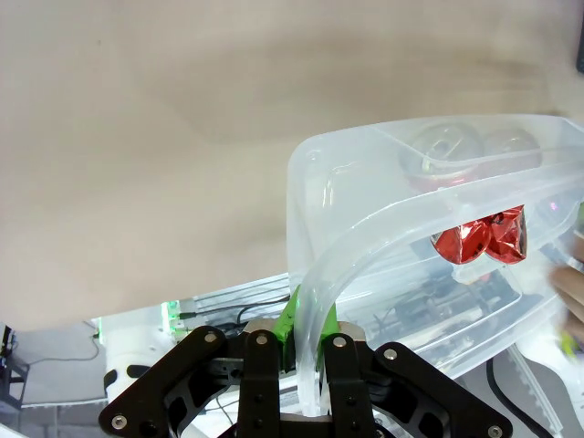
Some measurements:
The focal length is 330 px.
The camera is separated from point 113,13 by 7.5 inches.
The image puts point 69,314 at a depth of 15.3 inches.
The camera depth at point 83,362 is 76.8 inches.
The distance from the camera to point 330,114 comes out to 12.2 inches.
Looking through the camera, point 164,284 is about 15.8 inches away.
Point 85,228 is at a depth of 12.2 inches.
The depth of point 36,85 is 7.9 inches.
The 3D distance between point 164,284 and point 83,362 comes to 89.7 inches.
